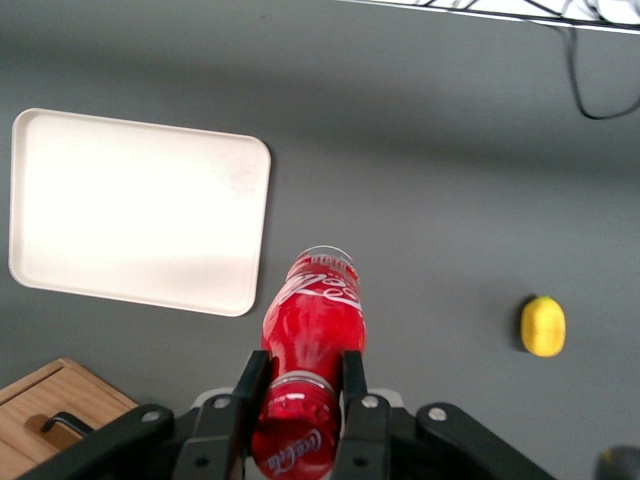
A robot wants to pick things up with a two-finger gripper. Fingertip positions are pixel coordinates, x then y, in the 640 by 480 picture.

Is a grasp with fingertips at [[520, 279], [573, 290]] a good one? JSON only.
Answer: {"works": false, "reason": "misses"}

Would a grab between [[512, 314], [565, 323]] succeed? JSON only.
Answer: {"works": true}

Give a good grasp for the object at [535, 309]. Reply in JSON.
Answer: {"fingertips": [[508, 322], [567, 327]]}

